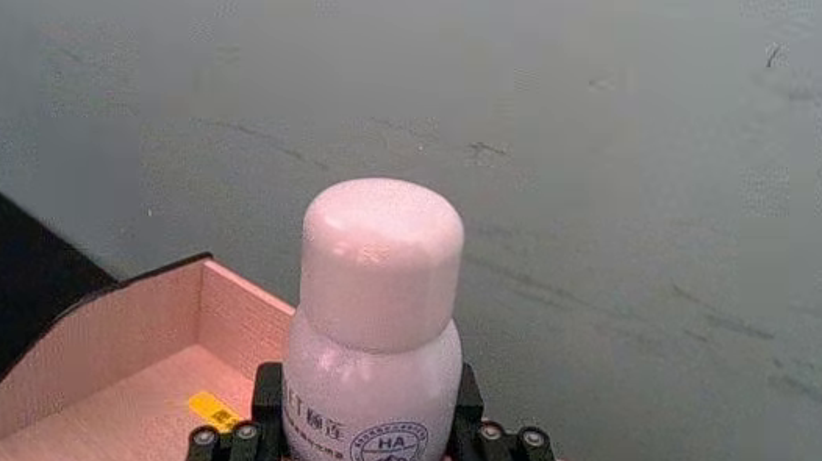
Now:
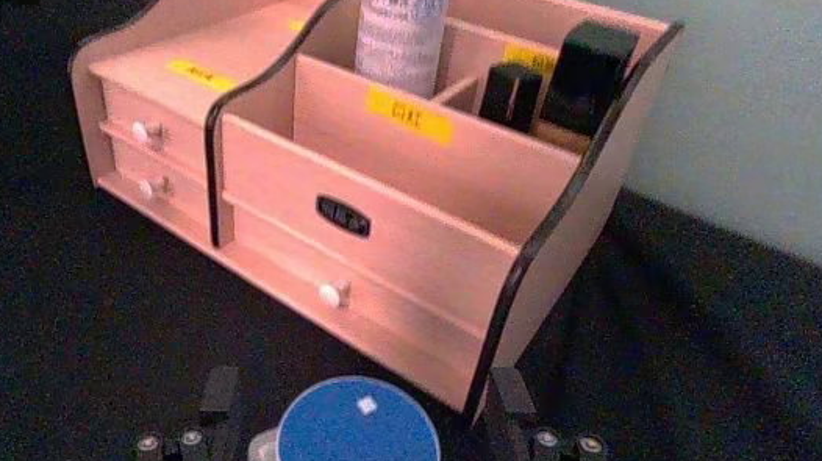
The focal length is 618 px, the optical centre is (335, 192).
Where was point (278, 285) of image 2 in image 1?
out of view
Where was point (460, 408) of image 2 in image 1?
out of view
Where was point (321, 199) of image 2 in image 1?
out of view
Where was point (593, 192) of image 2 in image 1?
out of view
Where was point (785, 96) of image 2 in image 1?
out of view
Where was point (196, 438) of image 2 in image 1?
on the gripper
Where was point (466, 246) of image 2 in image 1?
out of view
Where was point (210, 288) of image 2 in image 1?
out of view
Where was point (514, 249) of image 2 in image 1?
out of view
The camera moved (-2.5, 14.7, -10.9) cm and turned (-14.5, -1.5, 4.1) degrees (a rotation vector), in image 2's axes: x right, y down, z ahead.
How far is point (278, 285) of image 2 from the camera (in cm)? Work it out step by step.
Same point in image 1: out of view, so can't triangulate
Depth by eye ≈ 32.7 cm
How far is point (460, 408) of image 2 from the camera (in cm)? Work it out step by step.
Same point in image 1: out of view, so can't triangulate
Depth by eye ≈ 27.3 cm
